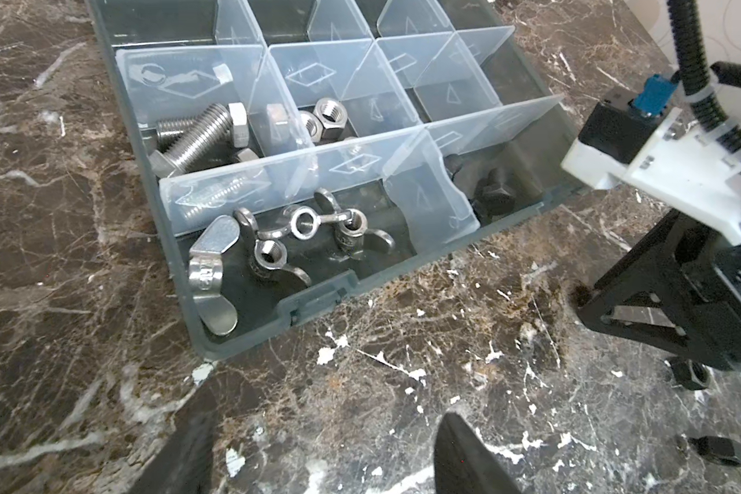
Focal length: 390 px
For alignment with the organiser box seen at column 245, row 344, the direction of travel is left.
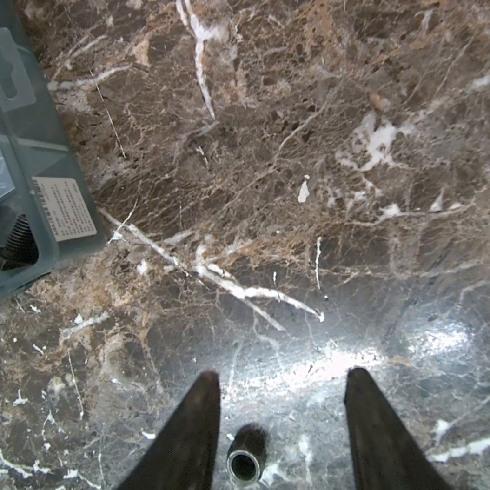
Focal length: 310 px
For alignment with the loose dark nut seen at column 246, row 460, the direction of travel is left.
